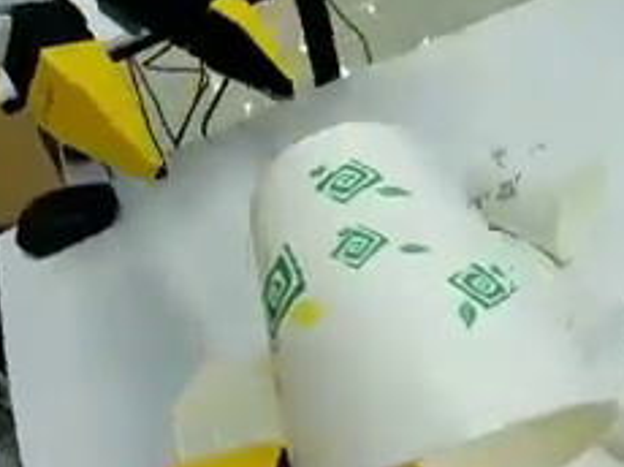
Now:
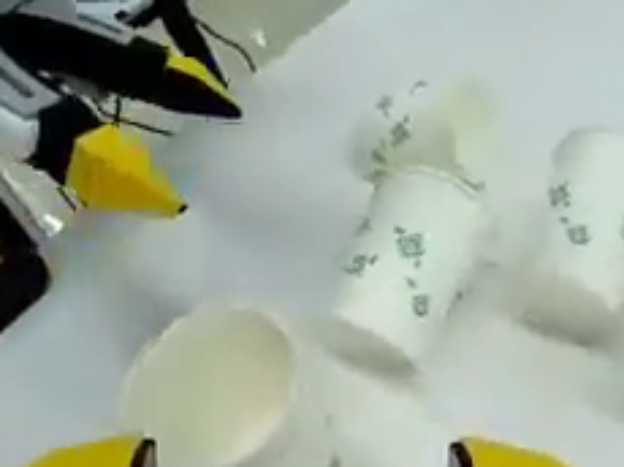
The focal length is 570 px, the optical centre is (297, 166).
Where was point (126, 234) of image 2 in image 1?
[199, 197]
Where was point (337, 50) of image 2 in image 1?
[457, 71]
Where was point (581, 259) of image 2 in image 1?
out of view
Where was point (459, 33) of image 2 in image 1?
[581, 93]
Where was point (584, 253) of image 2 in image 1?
out of view
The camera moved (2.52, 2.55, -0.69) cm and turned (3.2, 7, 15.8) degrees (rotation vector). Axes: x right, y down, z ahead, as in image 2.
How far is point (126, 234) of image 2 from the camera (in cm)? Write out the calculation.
Match in image 1: (199, 197)
Lens distortion: too large to triangulate
Depth ≈ 46.4 cm
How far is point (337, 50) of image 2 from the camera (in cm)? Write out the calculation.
Match in image 1: (457, 71)
Lens distortion: too large to triangulate
Depth ≈ 59.8 cm
